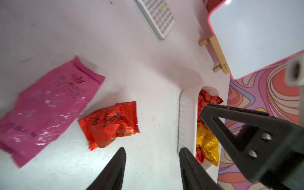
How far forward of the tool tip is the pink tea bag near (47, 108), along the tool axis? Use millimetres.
It's 44 millimetres.
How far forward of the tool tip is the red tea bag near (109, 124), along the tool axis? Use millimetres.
It's 66 millimetres.
